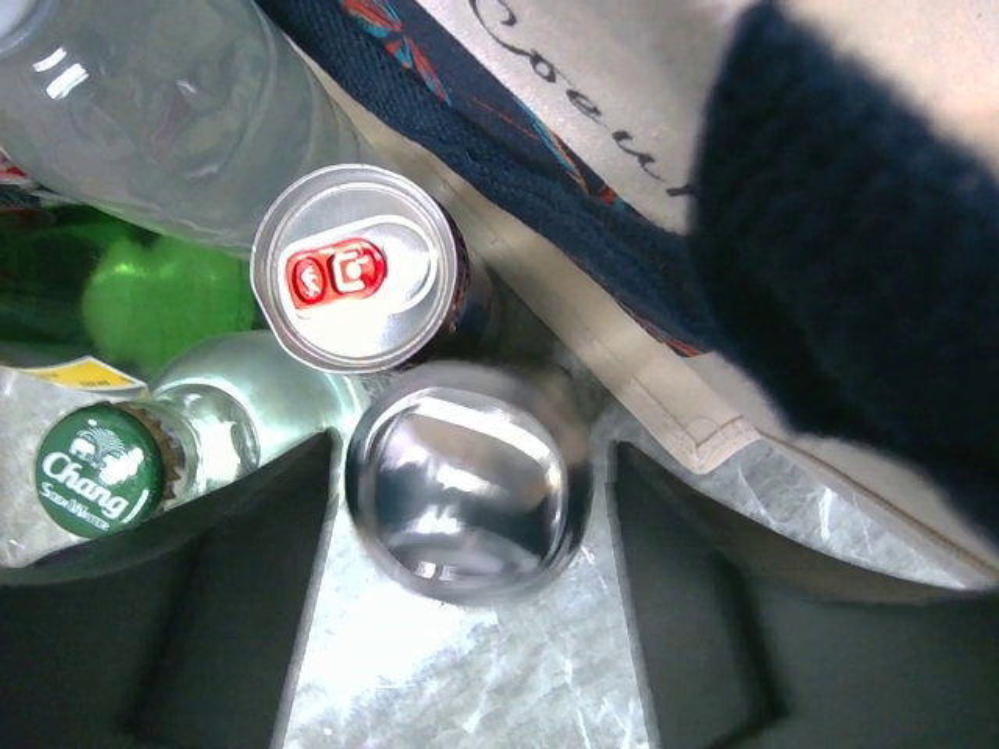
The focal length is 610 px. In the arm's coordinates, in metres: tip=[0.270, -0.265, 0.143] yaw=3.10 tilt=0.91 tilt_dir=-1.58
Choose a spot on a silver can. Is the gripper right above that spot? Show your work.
Silver can: at (456, 496)
Spot straight below the gripper: (473, 450)
Gap right in the image ≈ -0.002 m
Gap up in the image ≈ -0.008 m
Image right, in the arm's axes = (cos(yaw), sin(yaw)) = (cos(3.10), sin(3.10)) = (-0.999, 0.042)
Image up, in the arm's axes = (-sin(yaw), cos(yaw)) = (-0.042, -0.999)
Move = gap right · image right + gap up · image up = -0.002 · (-0.999, 0.042) + (-0.008) · (-0.042, -0.999) = (0.002, 0.008) m
Goal = tip + move = (0.270, -0.265) + (0.002, 0.008) = (0.272, -0.257) m
Length of the move = √(0.002² + 0.008²) = 0.008 m
Lined up (within 0.02 m)? 0.008 < 0.02, so yes
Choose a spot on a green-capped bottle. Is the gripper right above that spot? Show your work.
Green-capped bottle: at (102, 468)
Spot straight below the gripper: (473, 450)
Gap right in the image ≈ -0.069 m
Gap up in the image ≈ -0.001 m
Image right, in the arm's axes = (cos(yaw), sin(yaw)) = (cos(3.10), sin(3.10)) = (-0.999, 0.042)
Image up, in the arm's axes = (-sin(yaw), cos(yaw)) = (-0.042, -0.999)
Move = gap right · image right + gap up · image up = -0.069 · (-0.999, 0.042) + (-0.001) · (-0.042, -0.999) = (0.069, -0.002) m
Goal = tip + move = (0.270, -0.265) + (0.069, -0.002) = (0.339, -0.267) m
Length of the move = √(0.069² + (-0.002)²) = 0.069 m
Lined up (within 0.02 m)? 0.069 ≥ 0.02, so no
